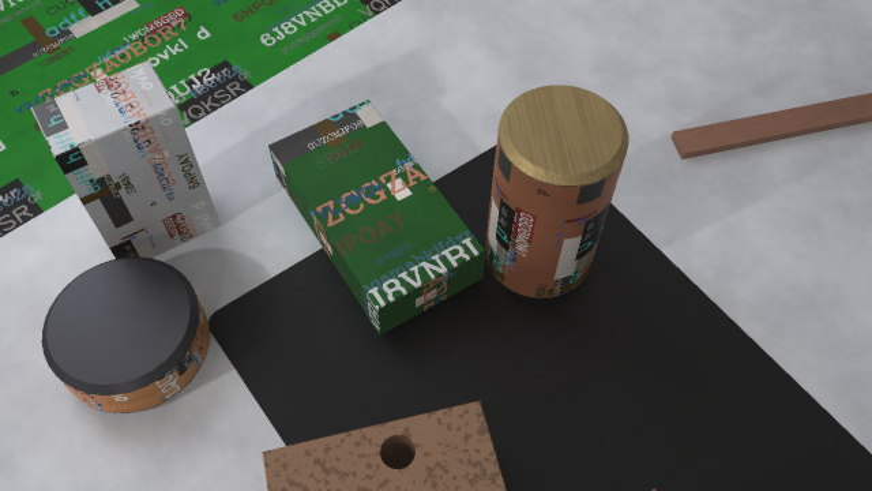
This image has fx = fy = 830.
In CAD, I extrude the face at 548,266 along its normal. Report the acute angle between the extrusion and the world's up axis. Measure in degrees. 90
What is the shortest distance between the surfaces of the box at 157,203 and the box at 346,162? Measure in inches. 1.8
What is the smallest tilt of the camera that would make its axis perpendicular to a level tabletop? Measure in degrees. 32
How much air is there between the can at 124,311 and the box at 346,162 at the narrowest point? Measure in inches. 3.2
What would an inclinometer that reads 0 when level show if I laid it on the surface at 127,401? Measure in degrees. 90
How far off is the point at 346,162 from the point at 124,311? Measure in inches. 6.2
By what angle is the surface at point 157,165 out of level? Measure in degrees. 90
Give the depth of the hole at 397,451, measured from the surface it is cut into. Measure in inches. 1.0
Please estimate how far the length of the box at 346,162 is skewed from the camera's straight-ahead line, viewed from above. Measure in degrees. 33
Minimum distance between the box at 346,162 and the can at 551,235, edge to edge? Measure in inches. 0.2
